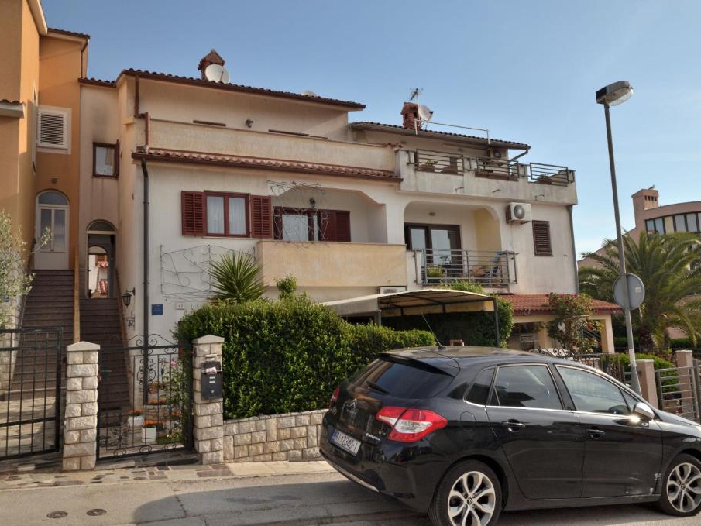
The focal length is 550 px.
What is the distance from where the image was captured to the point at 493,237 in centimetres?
1967

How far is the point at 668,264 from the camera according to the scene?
2144 cm

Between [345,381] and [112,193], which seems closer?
[345,381]

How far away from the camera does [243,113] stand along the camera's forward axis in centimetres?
1809

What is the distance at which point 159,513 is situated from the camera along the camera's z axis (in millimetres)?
5335

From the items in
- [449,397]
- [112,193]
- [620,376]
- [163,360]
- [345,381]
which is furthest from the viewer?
[112,193]

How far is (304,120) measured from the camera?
19.1 m

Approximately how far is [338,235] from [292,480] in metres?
11.3

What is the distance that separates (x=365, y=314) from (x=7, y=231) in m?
10.1

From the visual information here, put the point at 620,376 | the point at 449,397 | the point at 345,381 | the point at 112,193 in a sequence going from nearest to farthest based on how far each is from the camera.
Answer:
1. the point at 449,397
2. the point at 345,381
3. the point at 620,376
4. the point at 112,193

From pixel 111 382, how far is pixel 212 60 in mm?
12203

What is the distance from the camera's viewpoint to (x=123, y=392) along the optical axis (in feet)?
41.1

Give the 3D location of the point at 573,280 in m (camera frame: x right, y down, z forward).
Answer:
(8.12, 0.62, 20.11)

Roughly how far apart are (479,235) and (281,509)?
53.5 feet

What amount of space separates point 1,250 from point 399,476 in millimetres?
7595

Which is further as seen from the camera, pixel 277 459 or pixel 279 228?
pixel 279 228

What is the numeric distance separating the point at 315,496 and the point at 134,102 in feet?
44.9

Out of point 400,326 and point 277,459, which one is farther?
point 400,326

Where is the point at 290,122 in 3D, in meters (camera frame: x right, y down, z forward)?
(-2.07, -4.84, 18.86)

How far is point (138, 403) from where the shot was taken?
1179 centimetres

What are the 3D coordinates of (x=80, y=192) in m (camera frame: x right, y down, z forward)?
(-8.58, -2.24, 17.37)

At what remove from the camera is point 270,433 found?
822 centimetres

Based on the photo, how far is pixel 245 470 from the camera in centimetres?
731
